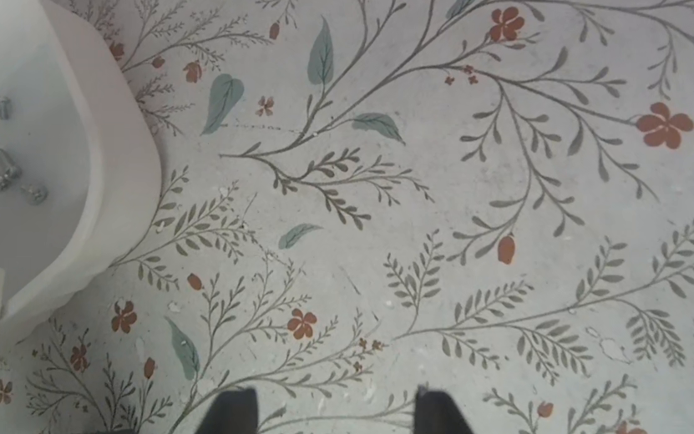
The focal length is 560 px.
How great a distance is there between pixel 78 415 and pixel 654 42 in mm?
338

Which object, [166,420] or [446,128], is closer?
[446,128]

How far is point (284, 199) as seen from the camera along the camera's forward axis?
11.26 inches

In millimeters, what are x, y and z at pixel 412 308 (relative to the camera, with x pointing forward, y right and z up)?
(267, 29, -36)

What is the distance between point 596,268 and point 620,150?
0.047m

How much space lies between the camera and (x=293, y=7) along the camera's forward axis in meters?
0.282

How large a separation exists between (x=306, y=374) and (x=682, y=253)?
171 millimetres

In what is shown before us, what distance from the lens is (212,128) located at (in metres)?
0.299

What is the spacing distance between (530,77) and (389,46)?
67 millimetres

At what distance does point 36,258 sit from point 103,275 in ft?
0.154

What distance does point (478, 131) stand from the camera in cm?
25.5

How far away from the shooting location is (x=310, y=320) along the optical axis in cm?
28.3

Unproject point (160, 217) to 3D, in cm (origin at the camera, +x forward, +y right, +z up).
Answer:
(30.9, -10.2, 0.2)

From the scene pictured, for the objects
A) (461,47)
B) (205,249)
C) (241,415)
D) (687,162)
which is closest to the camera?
(241,415)

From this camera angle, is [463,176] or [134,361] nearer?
[463,176]

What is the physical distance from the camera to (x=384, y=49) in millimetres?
267

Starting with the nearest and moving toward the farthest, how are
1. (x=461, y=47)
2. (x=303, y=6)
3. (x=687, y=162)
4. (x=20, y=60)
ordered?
(x=687, y=162) → (x=461, y=47) → (x=303, y=6) → (x=20, y=60)

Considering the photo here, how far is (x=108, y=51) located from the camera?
0.301 m

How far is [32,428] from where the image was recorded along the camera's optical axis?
0.338 metres

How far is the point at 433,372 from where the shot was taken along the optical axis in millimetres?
265

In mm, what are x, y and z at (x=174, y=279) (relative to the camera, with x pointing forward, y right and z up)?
(307, -92, -28)

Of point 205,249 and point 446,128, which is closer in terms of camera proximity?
point 446,128

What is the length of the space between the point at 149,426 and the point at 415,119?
7.99 inches
